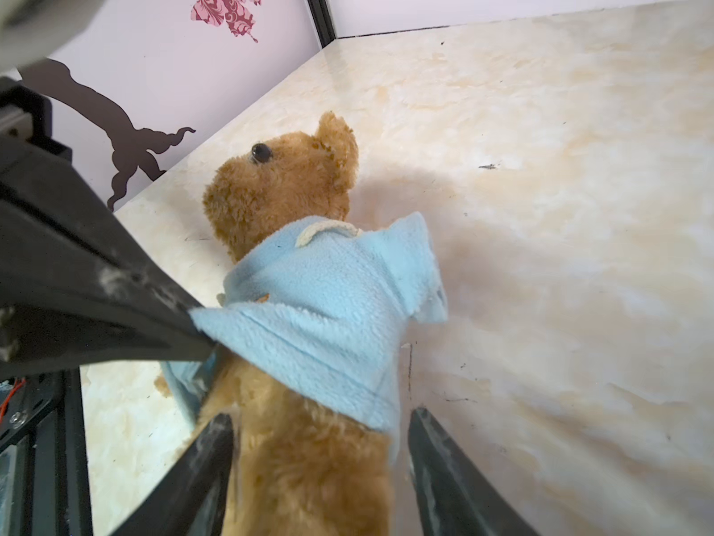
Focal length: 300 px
(1) Say the depth of the spot at 202,471. Report lengths in cm. Leave out the unit.
Solution: 7.1
(2) Need depth of the shirt at pixel 321,315 from the camera. Report lengths in cm. Leave out the unit.
Solution: 12.0
(3) What distance separates the spot at 557,228 from the camera, in cm? Leave out the unit.
Solution: 23.5
(4) Is the spot at 257,238 nearer the camera than the spot at 474,174, or is it the reverse?
Solution: spot at 257,238
(5) what depth is the spot at 443,104 at
Report lengths in cm. Leave out the unit.
Solution: 37.9
(6) Quick one: depth of the spot at 558,391, in cm? Leave out the unit.
Solution: 17.8
